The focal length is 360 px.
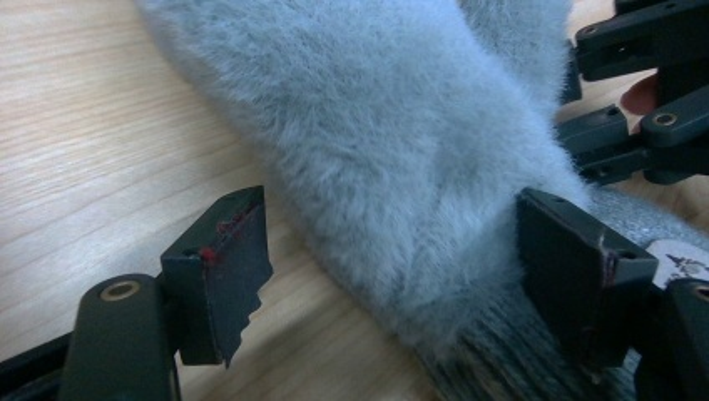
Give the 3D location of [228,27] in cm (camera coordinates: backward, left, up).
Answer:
(-8.8, 3.1, 4.2)

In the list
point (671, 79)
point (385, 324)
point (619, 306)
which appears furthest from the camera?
point (671, 79)

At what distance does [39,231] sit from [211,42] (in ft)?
0.24

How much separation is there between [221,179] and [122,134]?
0.04 m

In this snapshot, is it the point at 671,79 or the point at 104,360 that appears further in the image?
the point at 671,79

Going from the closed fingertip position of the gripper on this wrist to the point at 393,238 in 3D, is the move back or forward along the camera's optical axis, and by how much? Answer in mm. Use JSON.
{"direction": "back", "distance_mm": 20}

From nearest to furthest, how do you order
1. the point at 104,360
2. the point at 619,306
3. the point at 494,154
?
the point at 104,360 < the point at 619,306 < the point at 494,154

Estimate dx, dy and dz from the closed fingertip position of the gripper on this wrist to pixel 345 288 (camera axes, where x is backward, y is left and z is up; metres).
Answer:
(-0.004, 0.013, -0.021)

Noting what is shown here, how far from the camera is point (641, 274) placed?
67 millimetres

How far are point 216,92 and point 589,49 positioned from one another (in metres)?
0.14

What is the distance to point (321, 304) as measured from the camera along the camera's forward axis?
0.12m

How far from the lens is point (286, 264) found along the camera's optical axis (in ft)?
0.39

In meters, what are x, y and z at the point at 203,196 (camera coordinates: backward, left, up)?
(-0.118, 0.049, 0.001)

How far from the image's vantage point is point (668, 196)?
18.3 cm

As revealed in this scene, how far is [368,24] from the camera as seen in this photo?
0.10 m

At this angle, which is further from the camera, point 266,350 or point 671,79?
point 671,79

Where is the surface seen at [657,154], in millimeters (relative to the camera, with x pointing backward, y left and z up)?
(-106, -89, 14)

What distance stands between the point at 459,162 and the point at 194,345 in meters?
0.08

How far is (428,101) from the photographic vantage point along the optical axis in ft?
0.35

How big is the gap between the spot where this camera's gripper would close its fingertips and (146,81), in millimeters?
98

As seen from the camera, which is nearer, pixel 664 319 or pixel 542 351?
pixel 664 319

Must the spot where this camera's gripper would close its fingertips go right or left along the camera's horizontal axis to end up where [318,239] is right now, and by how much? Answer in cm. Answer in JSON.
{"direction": "left", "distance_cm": 1.9}

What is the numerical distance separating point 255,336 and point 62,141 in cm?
8.5

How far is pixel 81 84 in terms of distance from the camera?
0.12 meters

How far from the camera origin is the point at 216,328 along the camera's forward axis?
68mm

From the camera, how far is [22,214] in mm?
101

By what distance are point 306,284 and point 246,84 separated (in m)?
0.06
